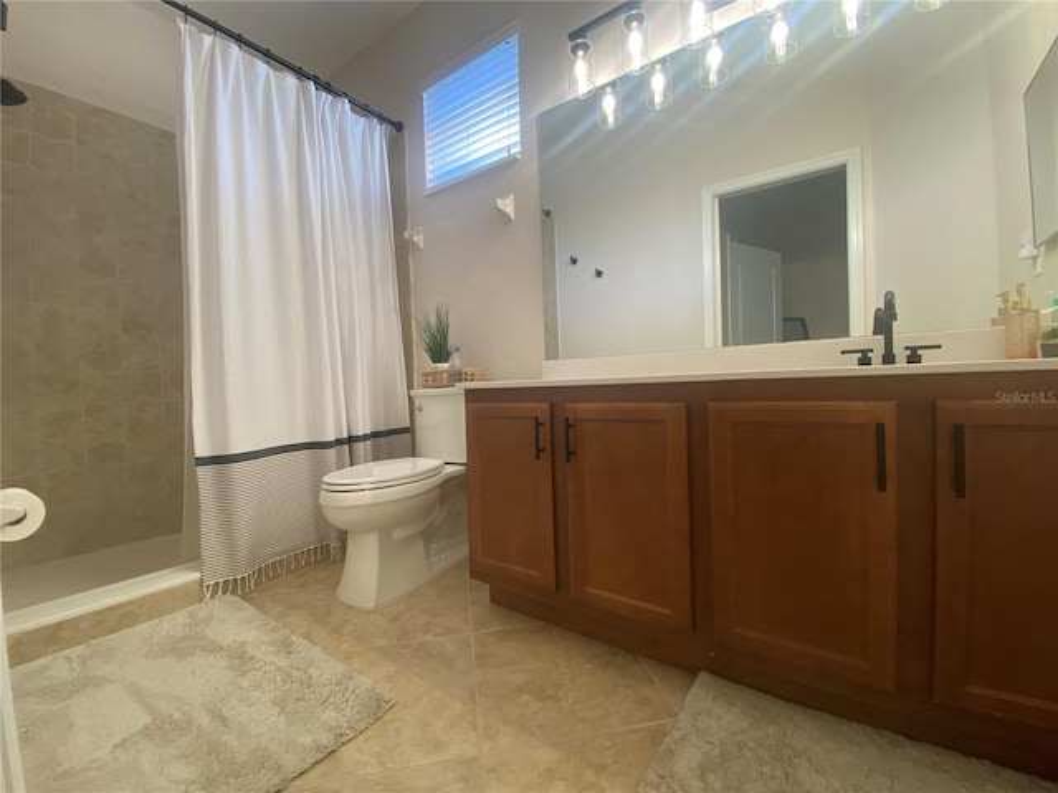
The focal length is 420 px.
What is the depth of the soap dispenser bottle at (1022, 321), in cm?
100.2
